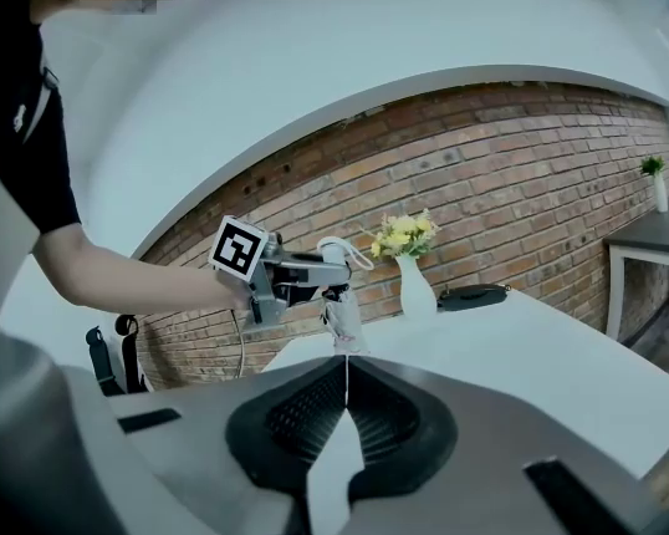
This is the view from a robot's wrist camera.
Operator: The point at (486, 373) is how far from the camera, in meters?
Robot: Roughly 0.231 m from the viewpoint.
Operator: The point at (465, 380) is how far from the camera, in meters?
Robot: Roughly 0.244 m from the viewpoint.
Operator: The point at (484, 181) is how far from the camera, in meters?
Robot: Roughly 0.451 m from the viewpoint.
